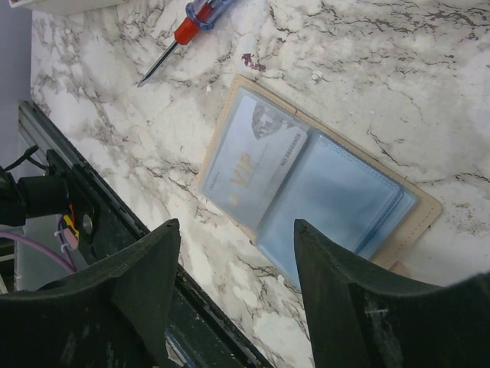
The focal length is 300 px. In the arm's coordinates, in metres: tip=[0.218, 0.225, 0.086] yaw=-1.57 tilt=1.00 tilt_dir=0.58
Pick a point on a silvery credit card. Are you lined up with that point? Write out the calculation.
Silvery credit card: at (264, 138)
Spot straight below the gripper: (302, 208)
Error right in the image ≈ -0.027 m
Error up in the image ≈ 0.047 m
Image right, in the arm's axes = (cos(yaw), sin(yaw)) = (cos(-1.57), sin(-1.57)) = (0.001, -1.000)
Image up, in the arm's axes = (-sin(yaw), cos(yaw)) = (1.000, 0.001)
Move = error right × image right + error up × image up = -0.027 × (0.001, -1.000) + 0.047 × (1.000, 0.001) = (0.047, 0.027) m
New position = tip + move = (0.218, 0.225) + (0.047, 0.027) = (0.265, 0.252) m
Length of the move = √(0.047² + 0.027²) = 0.054 m
Lined up (within 0.02 m)? 0.054 ≥ 0.02, so no
